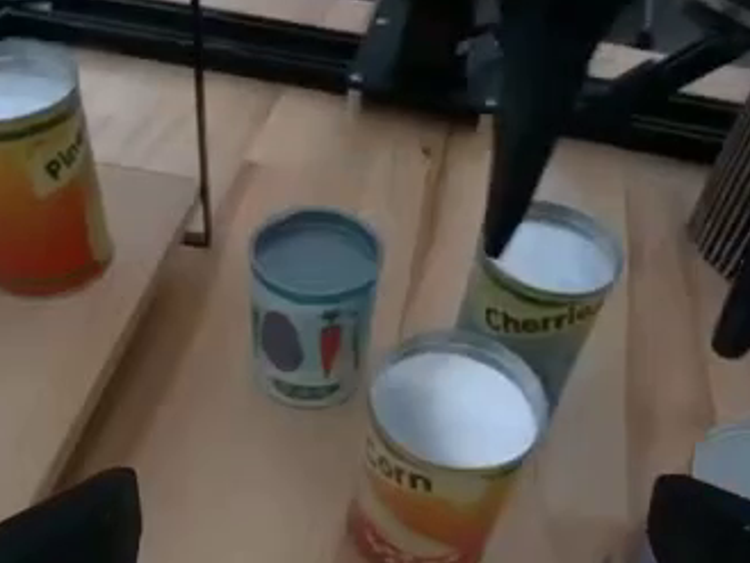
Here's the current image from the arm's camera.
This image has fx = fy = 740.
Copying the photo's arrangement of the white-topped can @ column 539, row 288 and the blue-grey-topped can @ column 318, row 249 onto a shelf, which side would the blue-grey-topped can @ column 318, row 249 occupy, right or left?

left

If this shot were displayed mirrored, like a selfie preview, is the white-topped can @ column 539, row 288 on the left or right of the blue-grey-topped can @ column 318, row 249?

left

